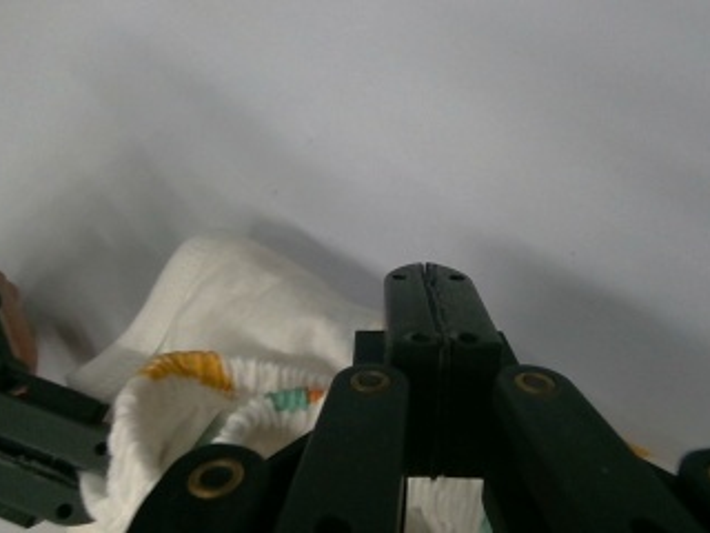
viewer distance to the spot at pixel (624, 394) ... 10.8cm
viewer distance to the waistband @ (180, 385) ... 9.3cm
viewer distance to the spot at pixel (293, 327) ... 10.0cm
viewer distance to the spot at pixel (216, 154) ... 18.9cm
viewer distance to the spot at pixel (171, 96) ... 20.7cm
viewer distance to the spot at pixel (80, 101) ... 24.0cm
